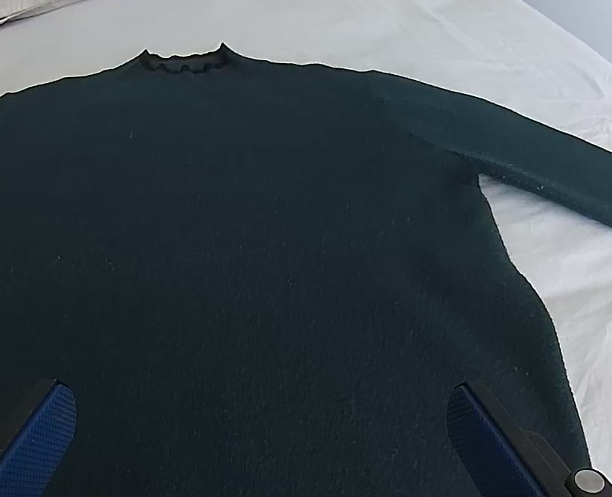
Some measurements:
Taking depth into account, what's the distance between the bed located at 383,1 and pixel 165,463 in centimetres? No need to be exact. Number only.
81
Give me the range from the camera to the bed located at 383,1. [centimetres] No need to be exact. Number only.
75
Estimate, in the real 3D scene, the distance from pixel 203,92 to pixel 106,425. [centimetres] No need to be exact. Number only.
36
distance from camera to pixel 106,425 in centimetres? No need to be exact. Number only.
23
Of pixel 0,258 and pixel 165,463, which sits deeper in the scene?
pixel 0,258
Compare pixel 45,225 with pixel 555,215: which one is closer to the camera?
pixel 45,225
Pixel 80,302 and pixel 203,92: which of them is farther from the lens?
pixel 203,92
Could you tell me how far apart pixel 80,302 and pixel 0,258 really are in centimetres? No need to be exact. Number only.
9
